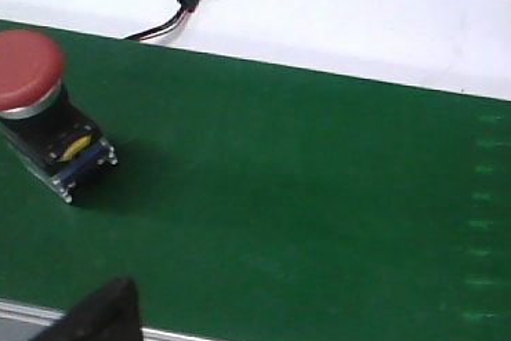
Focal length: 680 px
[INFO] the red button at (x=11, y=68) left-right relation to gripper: left
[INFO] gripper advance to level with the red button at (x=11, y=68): 5.9 in
